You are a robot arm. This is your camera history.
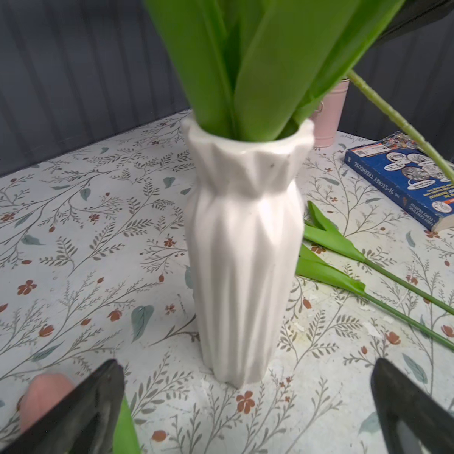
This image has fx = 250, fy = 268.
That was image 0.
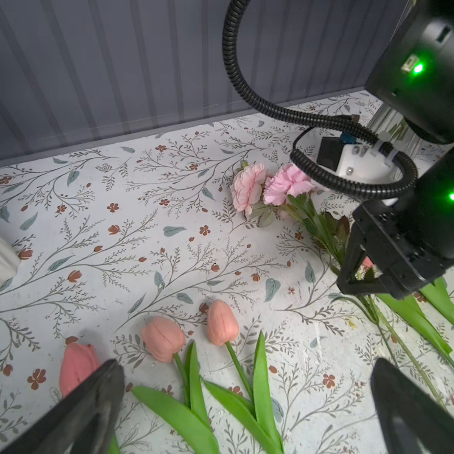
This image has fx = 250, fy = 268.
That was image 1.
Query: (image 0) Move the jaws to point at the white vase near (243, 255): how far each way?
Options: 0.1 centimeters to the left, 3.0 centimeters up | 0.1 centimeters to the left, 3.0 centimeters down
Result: 0.1 centimeters to the left, 3.0 centimeters up
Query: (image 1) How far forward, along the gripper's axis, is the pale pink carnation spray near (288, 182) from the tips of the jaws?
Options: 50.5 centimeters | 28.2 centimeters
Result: 28.2 centimeters
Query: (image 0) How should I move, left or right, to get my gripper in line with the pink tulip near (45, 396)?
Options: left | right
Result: left
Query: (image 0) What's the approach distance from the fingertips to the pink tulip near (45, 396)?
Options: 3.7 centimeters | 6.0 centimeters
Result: 3.7 centimeters
